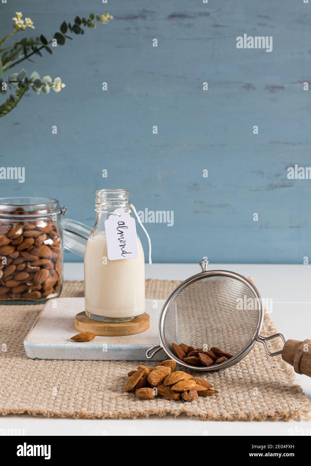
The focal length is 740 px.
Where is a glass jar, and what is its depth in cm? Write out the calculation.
Position in the image: (113, 275)
Opposite edges: (106, 189), (116, 321)
Size in the image = sqrt((116 - 106)^2 + (321 - 189)^2) = 132 px
Real size ≈ 14.1 cm
Distance from the camera = focal length * real size / size in the image = 740 * 14.1 / 132 = 79.0 cm
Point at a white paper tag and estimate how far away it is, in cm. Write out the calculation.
Position in the image: (121, 236)
Opposite edges: (118, 209), (123, 258)
Size in the image = sqrt((123 - 118)^2 + (258 - 209)^2) = 49 px
Real size ≈ 5.3 cm
Distance from the camera = focal length * real size / size in the image = 740 * 5.3 / 49 = 80.0 cm
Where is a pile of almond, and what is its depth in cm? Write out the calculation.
Position in the image: (167, 383)
Opposite edges: (128, 379), (216, 390)
Size in the image = sqrt((216 - 128)^2 + (390 - 379)^2) = 89 px
Real size ≈ 8.2 cm
Distance from the camera = focal length * real size / size in the image = 740 * 8.2 / 89 = 68.2 cm
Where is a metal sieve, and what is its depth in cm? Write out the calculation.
Position in the image: (212, 316)
Opposite edges: (160, 323), (263, 310)
Size in the image = sqrt((263 - 160)^2 + (323 - 310)^2) = 104 px
Real size ≈ 10.7 cm
Distance from the camera = focal length * real size / size in the image = 740 * 10.7 / 104 = 76.1 cm
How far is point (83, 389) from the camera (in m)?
0.696
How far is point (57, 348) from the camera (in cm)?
76.2
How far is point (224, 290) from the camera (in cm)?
78.0
